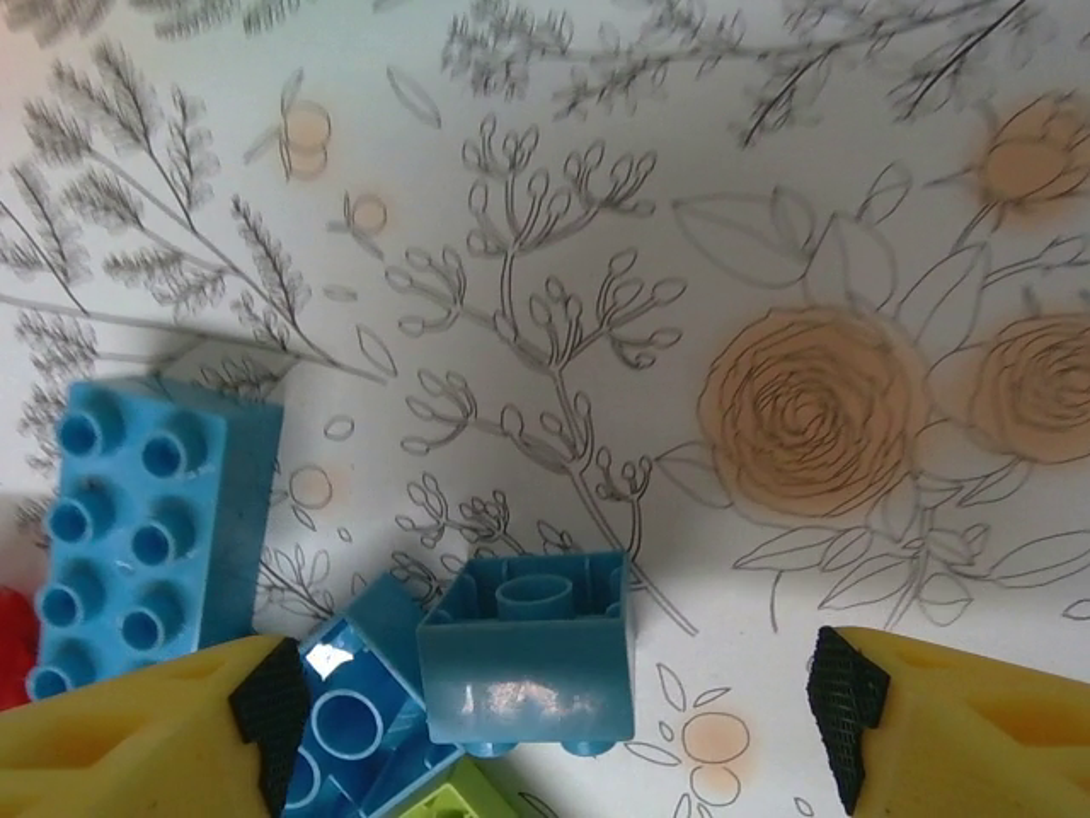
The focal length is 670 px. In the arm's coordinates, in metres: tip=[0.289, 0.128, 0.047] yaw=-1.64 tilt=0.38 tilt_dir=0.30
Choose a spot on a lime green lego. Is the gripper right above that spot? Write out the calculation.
Lime green lego: at (464, 784)
Spot straight below the gripper: (560, 653)
Error right in the picture ≈ -0.022 m
Error up in the picture ≈ -0.039 m
Picture right, in the arm's axes = (cos(yaw), sin(yaw)) = (cos(-1.64), sin(-1.64)) = (-0.069, -0.998)
Picture up, in the arm's axes = (-sin(yaw), cos(yaw)) = (0.998, -0.069)
Move = error right × picture right + error up × picture up = -0.022 × (-0.069, -0.998) + (-0.039) × (0.998, -0.069) = (-0.037, 0.025) m
Goal = tip + move = (0.289, 0.128) + (-0.037, 0.025) = (0.252, 0.153) m
Length of the move = √((-0.037)² + 0.025²) = 0.045 m
Lined up (within 0.02 m)? 0.045 ≥ 0.02, so no
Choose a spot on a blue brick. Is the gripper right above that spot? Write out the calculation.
Blue brick: at (157, 515)
Spot straight below the gripper: (560, 653)
Error right in the picture ≈ -0.072 m
Error up in the picture ≈ 0.017 m
Picture right, in the arm's axes = (cos(yaw), sin(yaw)) = (cos(-1.64), sin(-1.64)) = (-0.069, -0.998)
Picture up, in the arm's axes = (-sin(yaw), cos(yaw)) = (0.998, -0.069)
Move = error right × picture right + error up × picture up = -0.072 × (-0.069, -0.998) + 0.017 × (0.998, -0.069) = (0.022, 0.071) m
Goal = tip + move = (0.289, 0.128) + (0.022, 0.071) = (0.311, 0.199) m
Length of the move = √(0.022² + 0.071²) = 0.074 m
Lined up (within 0.02 m)? 0.074 ≥ 0.02, so no
